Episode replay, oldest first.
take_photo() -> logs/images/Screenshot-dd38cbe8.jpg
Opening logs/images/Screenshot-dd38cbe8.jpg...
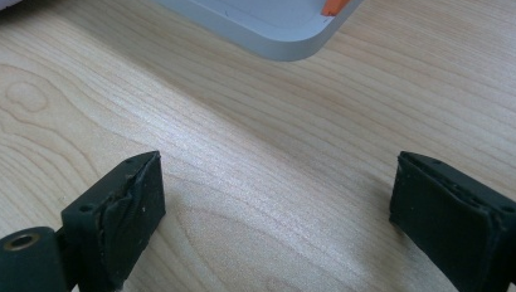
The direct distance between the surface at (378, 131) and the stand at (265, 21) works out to 7.4 cm.
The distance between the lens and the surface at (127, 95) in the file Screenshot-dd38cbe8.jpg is 12.5 cm.
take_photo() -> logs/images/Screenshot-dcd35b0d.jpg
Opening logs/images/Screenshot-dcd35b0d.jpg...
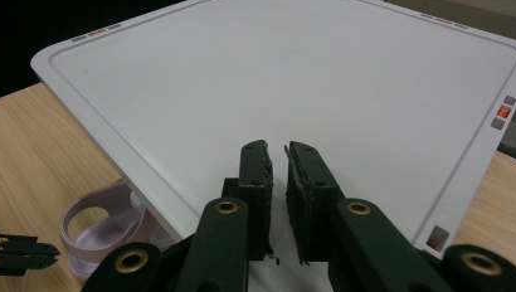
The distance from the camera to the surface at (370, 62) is 17.7 cm.
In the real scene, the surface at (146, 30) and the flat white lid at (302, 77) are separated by 12.5 cm, point to point.
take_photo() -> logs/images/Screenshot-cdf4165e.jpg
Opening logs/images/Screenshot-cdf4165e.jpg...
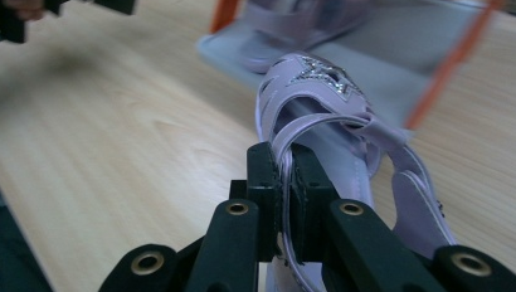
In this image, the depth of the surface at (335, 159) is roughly 13.1 cm.
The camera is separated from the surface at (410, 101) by 23.3 cm.
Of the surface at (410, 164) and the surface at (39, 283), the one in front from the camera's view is the surface at (410, 164).
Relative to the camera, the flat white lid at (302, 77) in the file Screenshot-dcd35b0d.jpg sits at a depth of 16.4 cm.
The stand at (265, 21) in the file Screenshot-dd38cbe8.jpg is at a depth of 13.3 cm.
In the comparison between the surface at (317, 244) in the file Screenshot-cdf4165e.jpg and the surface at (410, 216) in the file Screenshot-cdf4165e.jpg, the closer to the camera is the surface at (317, 244) in the file Screenshot-cdf4165e.jpg.
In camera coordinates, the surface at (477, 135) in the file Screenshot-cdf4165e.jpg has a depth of 21.8 cm.
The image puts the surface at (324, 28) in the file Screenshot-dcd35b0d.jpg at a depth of 21.0 cm.
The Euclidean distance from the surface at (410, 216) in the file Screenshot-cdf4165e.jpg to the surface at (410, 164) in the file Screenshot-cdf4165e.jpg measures 2.3 cm.
